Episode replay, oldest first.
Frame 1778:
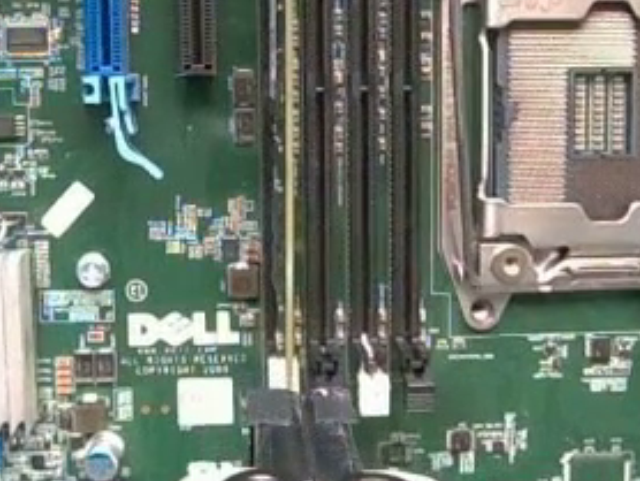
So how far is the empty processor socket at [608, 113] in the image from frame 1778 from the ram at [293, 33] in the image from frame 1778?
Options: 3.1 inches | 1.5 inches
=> 3.1 inches
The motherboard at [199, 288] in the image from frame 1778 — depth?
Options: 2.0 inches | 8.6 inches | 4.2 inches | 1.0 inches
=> 8.6 inches
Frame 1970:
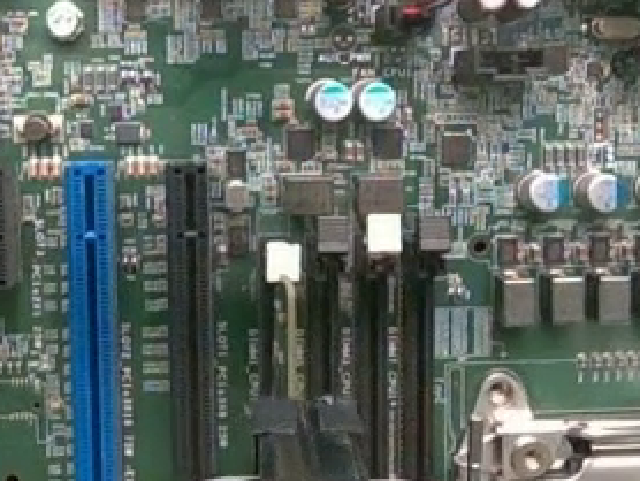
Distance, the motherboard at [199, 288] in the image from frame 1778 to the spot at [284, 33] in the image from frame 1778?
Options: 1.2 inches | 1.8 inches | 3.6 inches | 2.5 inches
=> 2.5 inches
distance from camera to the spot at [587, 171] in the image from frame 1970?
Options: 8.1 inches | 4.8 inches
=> 8.1 inches
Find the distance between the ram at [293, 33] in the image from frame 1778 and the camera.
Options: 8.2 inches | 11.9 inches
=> 8.2 inches
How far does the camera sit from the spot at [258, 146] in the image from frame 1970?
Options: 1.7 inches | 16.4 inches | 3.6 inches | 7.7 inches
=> 7.7 inches
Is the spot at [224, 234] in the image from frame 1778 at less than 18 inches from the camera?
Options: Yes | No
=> Yes
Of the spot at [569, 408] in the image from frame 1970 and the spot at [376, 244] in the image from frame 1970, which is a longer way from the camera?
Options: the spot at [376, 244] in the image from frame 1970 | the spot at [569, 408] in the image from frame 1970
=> the spot at [569, 408] in the image from frame 1970
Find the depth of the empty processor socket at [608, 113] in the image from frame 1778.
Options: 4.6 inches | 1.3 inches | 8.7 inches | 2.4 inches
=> 8.7 inches
